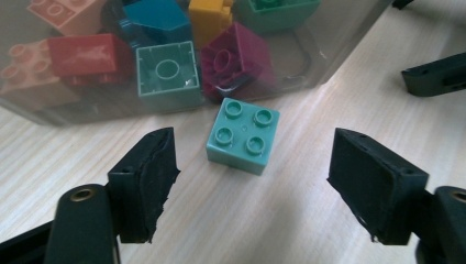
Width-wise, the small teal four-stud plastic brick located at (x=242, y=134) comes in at 3.1 centimeters.
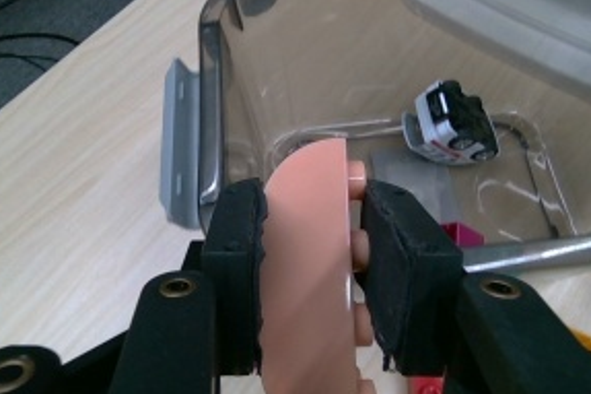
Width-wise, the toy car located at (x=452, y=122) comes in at 6.0 centimeters.
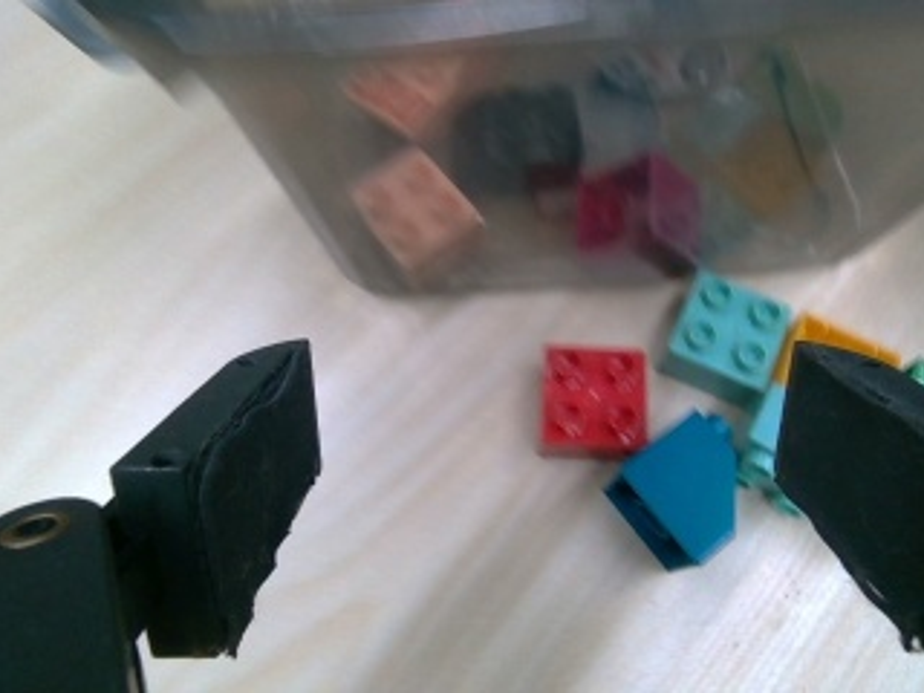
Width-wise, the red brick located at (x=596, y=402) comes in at 3.2 centimeters.
